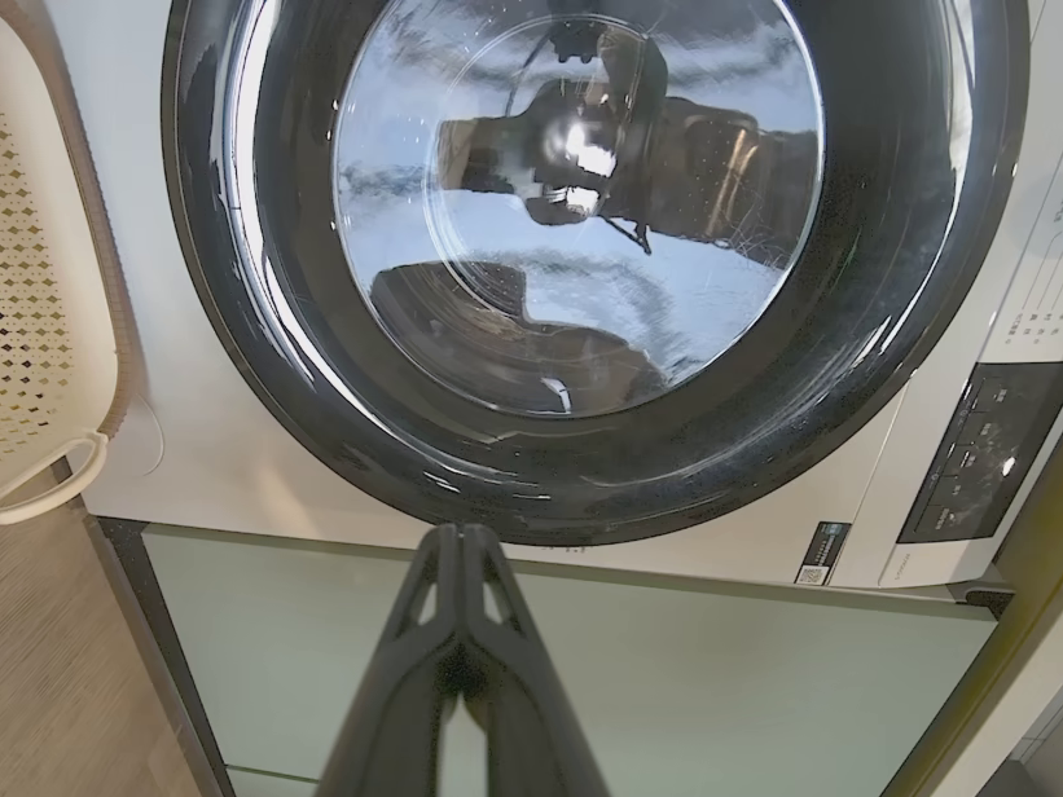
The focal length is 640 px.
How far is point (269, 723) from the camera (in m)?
0.767
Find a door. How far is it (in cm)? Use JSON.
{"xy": [593, 497], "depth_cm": 45.9}
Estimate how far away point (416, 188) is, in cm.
42.3
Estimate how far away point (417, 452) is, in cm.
46.2
